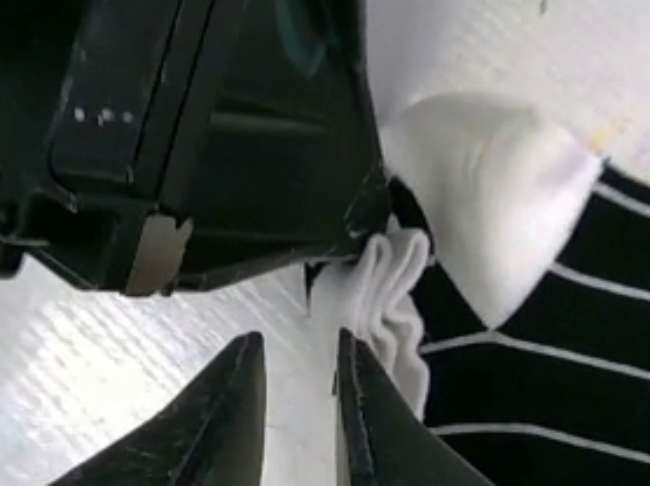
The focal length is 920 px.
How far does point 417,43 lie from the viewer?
199 mm

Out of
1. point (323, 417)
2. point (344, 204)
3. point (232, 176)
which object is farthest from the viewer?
point (323, 417)

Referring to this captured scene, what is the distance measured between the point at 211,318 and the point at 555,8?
0.326 ft

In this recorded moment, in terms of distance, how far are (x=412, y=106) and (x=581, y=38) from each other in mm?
39

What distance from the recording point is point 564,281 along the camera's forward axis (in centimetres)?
18.4

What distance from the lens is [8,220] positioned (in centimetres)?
9.6

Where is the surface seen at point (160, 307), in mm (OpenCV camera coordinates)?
(-36, 14, 199)

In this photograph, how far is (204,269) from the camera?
130mm

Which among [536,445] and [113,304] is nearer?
[536,445]

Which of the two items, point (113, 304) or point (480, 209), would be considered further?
point (113, 304)

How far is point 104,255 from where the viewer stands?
93mm

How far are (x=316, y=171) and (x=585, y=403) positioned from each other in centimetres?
7.2

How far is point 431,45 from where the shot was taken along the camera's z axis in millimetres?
199

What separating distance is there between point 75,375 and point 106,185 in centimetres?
11.8

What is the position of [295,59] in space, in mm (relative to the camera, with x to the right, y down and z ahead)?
(-5, -29, 144)

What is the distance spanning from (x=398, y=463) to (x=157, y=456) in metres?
0.025

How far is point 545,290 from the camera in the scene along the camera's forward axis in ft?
0.602

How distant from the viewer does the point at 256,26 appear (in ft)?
0.441

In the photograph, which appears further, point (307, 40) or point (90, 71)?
point (307, 40)

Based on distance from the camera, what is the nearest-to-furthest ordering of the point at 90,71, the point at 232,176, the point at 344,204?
1. the point at 90,71
2. the point at 232,176
3. the point at 344,204

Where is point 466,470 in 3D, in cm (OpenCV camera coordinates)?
(1.4, 2.3, 9.2)

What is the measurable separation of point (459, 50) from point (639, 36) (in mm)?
38

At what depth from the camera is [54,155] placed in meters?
0.088
